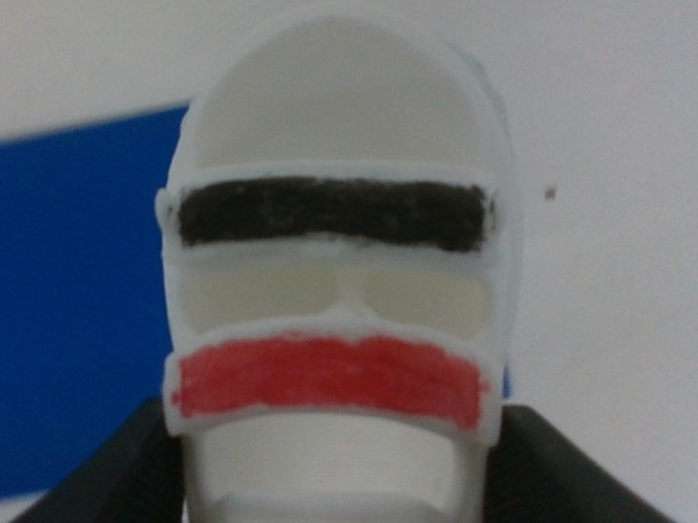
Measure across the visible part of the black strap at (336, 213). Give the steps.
Real size ~ 4.0 cm
Edges: (179, 210), (484, 216)
Size in pixels = sqrt((484 - 179)**2 + (216 - 210)**2) = 305 px
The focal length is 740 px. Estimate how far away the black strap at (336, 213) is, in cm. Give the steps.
Distance = focal length * real size / size in pixels = 740 * 4.0 / 305 = 9.7 cm
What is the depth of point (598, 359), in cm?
19.7
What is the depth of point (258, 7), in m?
0.190
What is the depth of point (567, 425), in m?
0.198
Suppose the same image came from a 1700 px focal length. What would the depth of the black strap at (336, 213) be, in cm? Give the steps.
Distance = focal length * real size / size in pixels = 1700 * 4.0 / 305 = 22.3 cm
